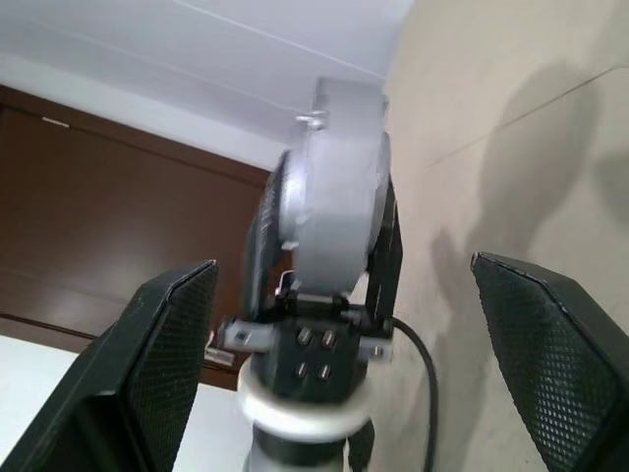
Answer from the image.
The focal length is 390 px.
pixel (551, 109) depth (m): 0.235
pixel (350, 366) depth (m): 0.152
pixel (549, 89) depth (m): 0.241
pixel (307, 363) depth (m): 0.151
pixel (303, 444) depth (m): 0.162
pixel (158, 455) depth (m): 0.066
